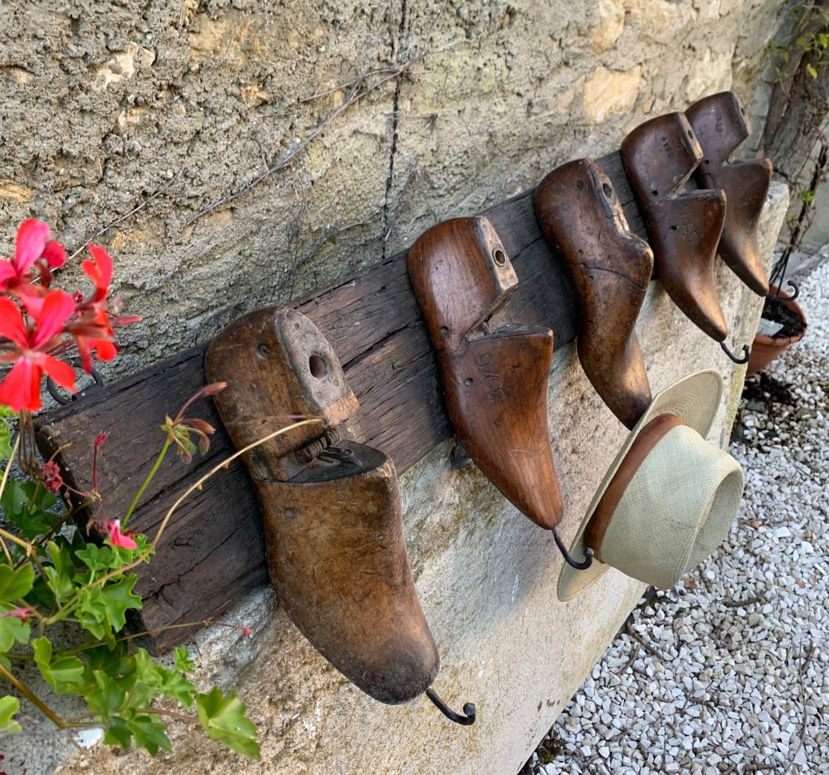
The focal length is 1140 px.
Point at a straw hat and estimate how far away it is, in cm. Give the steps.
Location: (660, 493)
Edges: (566, 600), (720, 377)
Size in the image = √((720 - 566)² + (600 - 377)²) = 271 px
Real size ≈ 24.9 cm
Depth = focal length · real size / size in the image = 1140 · 24.9 / 271 = 104.7 cm
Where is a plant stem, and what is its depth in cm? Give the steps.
Location: (169, 514)
Edges: (47, 621), (318, 417)
Size in the image = √((318 - 47)² + (621 - 417)²) = 339 px
Real size ≈ 18.4 cm
Depth = focal length · real size / size in the image = 1140 · 18.4 / 339 = 61.9 cm
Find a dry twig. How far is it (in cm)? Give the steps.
Location: (314, 133)
Edges: (182, 227), (425, 53)
Size in the image = √((425 - 182)² + (227 - 53)²) = 299 px
Real size ≈ 22.6 cm
Depth = focal length · real size / size in the image = 1140 · 22.6 / 299 = 86.2 cm
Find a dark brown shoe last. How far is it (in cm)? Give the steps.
Location: (325, 505)
Edges: (249, 315), (401, 700)
Size in the image = √((401 - 249)² + (700 - 315)²) = 414 px
Real size ≈ 26.0 cm
Depth = focal length · real size / size in the image = 1140 · 26.0 / 414 = 71.6 cm
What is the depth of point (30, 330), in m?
0.529
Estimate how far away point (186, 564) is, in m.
0.715
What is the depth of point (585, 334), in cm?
100.2
